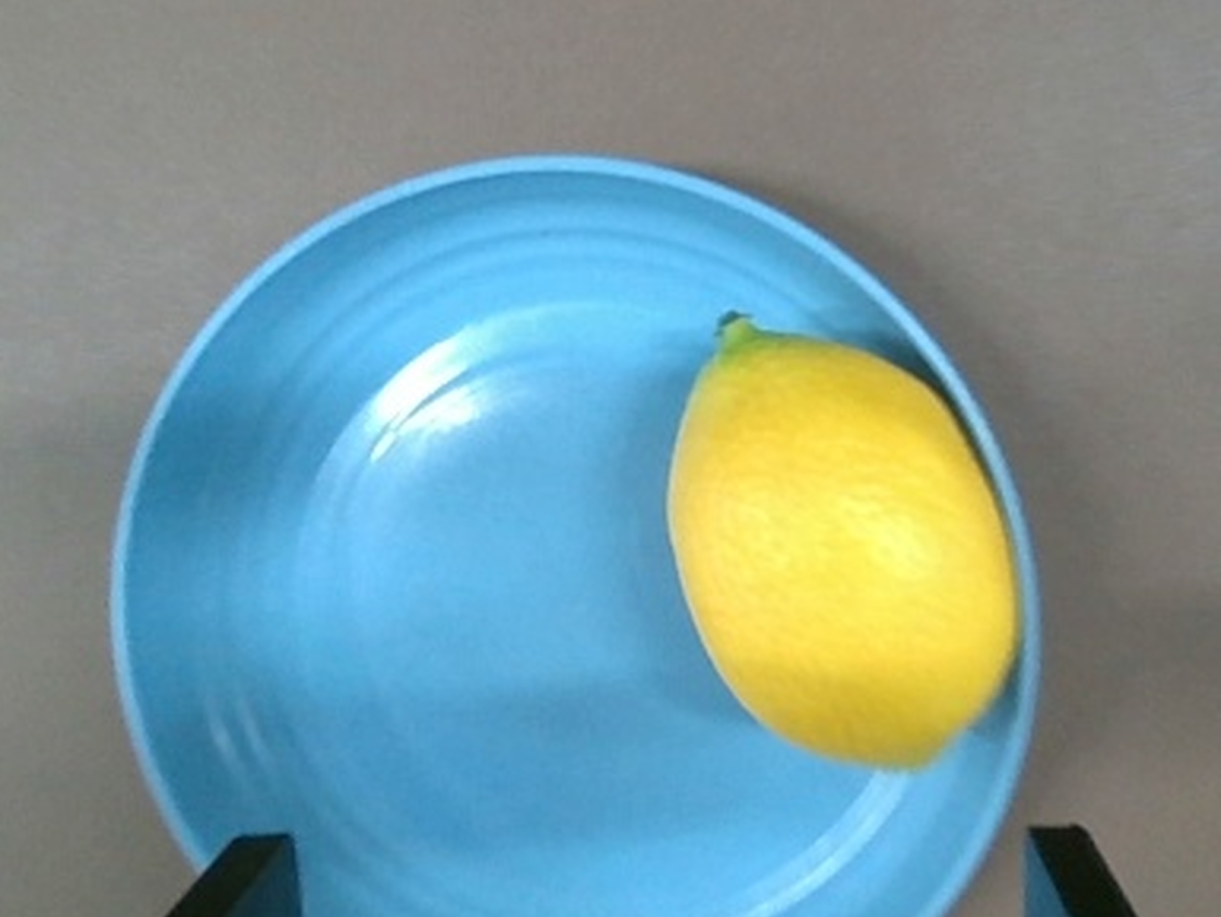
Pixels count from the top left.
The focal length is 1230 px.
Prompt: Straight-line distance, the lemon located at (842, 553) to the blue plate located at (394, 648), in inches?
Response: 4.5

Prompt: Which of the two, the blue plate or the lemon, is further from the camera?
Response: blue plate

Prompt: Looking at the picture, what's the actual width of the lemon, in inches?
Response: 2.5

